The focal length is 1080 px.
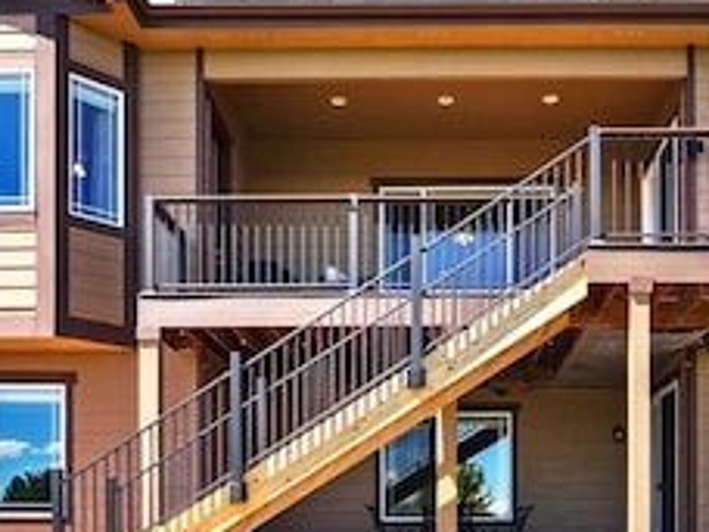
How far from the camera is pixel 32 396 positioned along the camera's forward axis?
12422mm

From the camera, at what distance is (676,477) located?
12778 mm

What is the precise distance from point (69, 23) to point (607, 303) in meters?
6.56

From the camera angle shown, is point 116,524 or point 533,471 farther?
point 533,471

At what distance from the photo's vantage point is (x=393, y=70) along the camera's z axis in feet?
41.6

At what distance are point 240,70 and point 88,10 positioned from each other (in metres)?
1.75

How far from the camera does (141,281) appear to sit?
12.6m

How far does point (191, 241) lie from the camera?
12220 mm

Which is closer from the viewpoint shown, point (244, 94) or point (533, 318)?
point (533, 318)

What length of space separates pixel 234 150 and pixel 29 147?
3.35 m

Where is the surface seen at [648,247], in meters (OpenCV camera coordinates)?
(2.56, -0.15, 9.31)

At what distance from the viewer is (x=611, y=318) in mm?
10376

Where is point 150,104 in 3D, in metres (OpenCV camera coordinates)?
(-2.31, -1.80, 12.99)

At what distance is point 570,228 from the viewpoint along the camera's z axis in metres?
12.1

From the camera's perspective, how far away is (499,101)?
13.5m

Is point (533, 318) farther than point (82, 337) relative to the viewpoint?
No

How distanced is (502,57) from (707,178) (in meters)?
2.71

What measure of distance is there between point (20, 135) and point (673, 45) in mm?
7273

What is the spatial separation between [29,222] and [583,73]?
6.32 meters

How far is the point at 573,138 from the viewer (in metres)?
14.6

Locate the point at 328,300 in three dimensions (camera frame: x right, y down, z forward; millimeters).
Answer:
(-255, 374, 11132)
